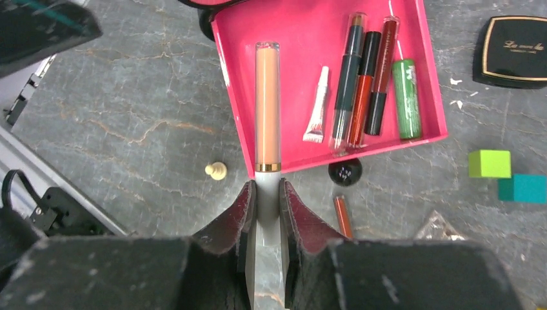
To decrease the gap between the peach tube at (266, 129) and the green tube at (409, 119) by moving only the peach tube at (266, 129), do I sweep it left or right in the image?
Answer:
Right.
Which side of the green tube at (409, 119), left or right in the image, would need padding to protect it from a sideways knock against the peach tube at (266, 129)?
Answer:
Left.
